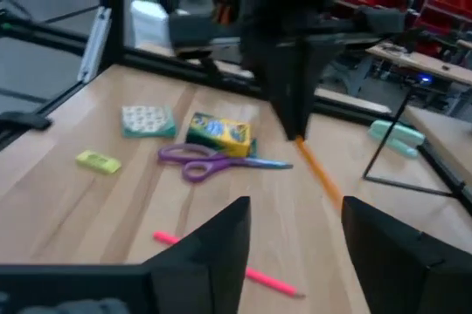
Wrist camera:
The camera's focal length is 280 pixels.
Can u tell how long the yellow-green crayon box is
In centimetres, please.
Around 9.6 centimetres, longest side.
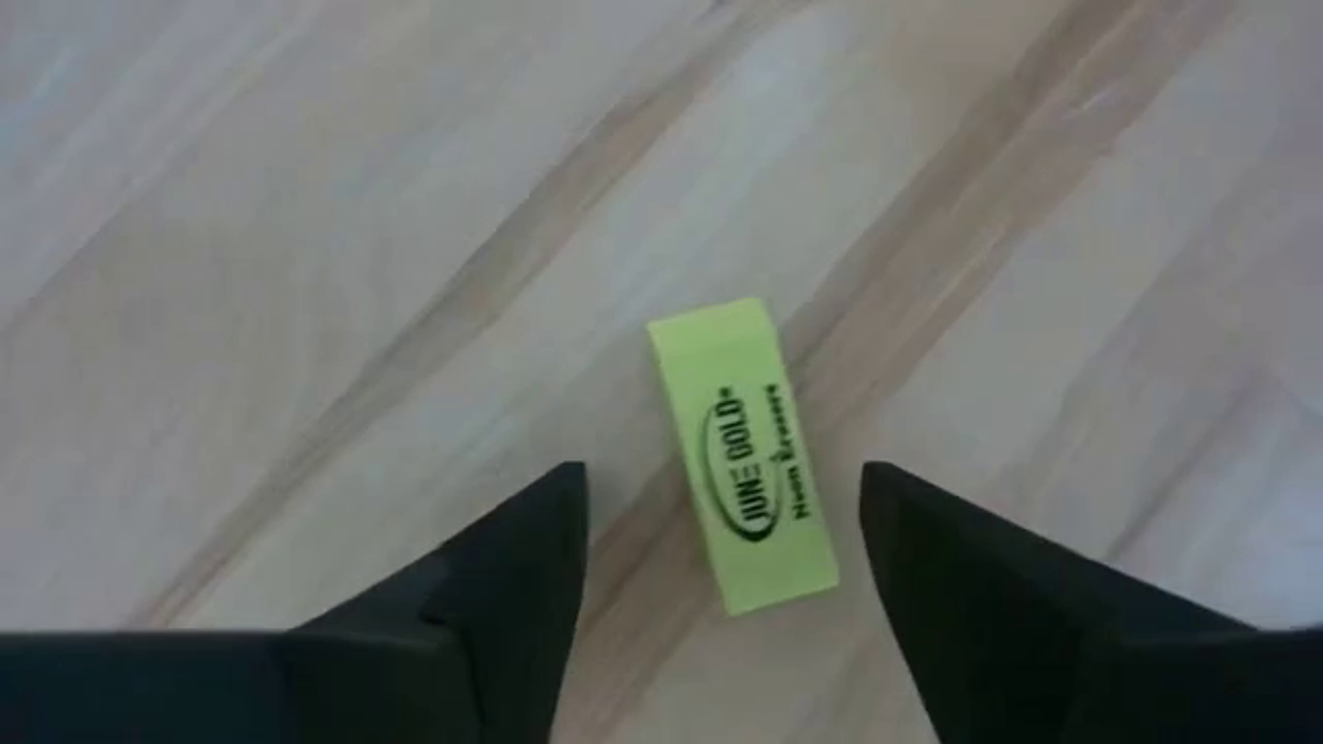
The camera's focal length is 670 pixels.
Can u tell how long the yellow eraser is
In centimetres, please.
Around 5.0 centimetres, longest side.
